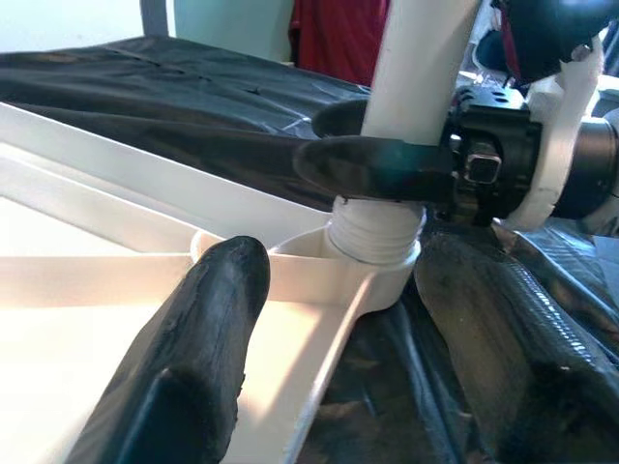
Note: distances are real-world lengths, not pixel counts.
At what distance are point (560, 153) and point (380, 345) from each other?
0.109 meters

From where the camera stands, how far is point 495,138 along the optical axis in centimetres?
15.2

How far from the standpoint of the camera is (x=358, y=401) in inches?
6.14

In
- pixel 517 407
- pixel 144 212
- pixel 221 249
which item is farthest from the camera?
pixel 144 212

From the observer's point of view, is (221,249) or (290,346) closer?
(221,249)

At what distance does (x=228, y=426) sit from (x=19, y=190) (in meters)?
0.218

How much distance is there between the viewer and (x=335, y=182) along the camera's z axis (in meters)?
0.156

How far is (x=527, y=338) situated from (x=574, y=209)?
5.21 inches

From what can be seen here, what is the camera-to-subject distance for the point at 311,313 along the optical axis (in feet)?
0.596

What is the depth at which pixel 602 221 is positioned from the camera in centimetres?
16.6

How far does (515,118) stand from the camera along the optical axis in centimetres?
14.9

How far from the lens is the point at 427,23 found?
139mm

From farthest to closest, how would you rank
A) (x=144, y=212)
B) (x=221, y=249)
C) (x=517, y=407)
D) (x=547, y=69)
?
(x=144, y=212) > (x=547, y=69) > (x=221, y=249) > (x=517, y=407)

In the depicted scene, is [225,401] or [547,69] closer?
[225,401]

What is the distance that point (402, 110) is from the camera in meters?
0.154

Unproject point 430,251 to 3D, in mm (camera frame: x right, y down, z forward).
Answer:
(29, 5, 98)

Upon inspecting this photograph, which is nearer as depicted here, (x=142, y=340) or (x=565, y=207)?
(x=142, y=340)

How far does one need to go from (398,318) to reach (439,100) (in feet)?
0.346

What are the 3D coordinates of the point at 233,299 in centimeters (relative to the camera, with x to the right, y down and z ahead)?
(-1.5, 1.2, 7.2)

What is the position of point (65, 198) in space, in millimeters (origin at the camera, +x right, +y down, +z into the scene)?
(-131, -19, 207)

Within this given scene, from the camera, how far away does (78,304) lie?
0.166 meters
